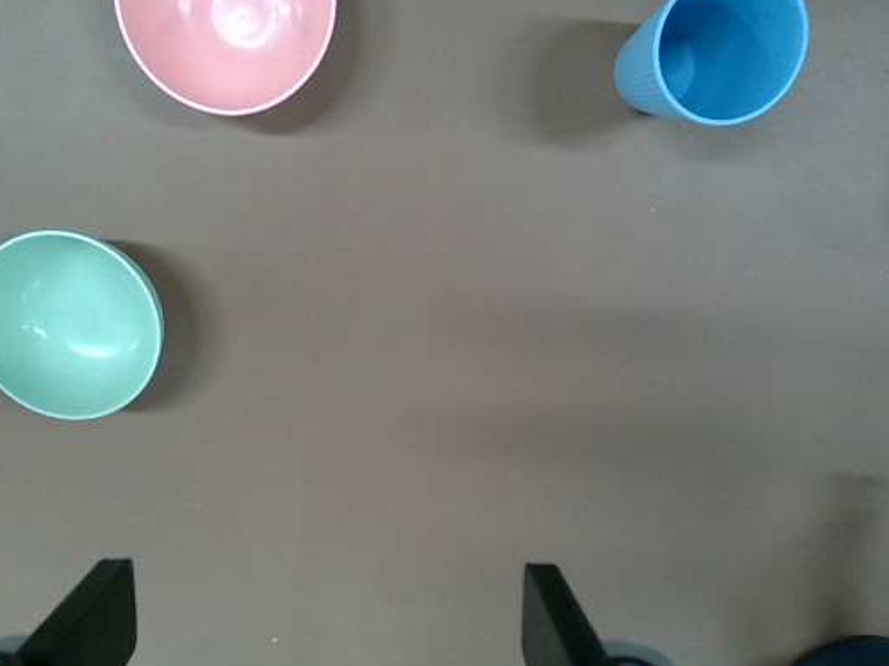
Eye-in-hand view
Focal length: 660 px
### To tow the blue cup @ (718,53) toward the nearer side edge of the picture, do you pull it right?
yes

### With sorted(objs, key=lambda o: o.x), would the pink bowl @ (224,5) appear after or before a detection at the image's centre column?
before

